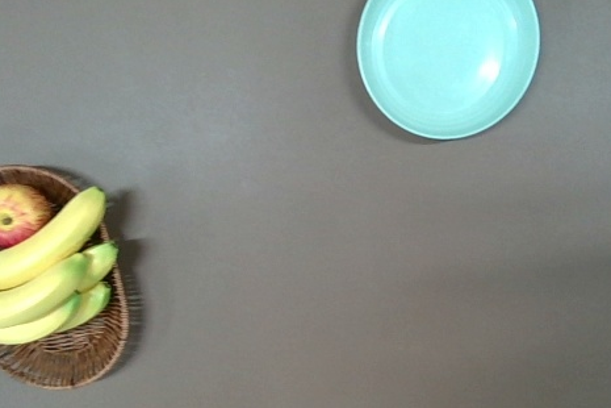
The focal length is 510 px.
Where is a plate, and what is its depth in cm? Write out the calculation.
Location: (447, 45)
Opposite edges: (356, 44), (539, 44)
Size in pixels = 539 - 356 = 183 px
True size ≈ 20.0 cm
Depth = focal length * true size / size in pixels = 510 * 20.0 / 183 = 55.7 cm
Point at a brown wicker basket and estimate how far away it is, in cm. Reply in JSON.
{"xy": [70, 358], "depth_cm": 65.0}
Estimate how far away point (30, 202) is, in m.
0.565
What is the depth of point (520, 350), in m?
0.653
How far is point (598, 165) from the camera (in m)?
0.601
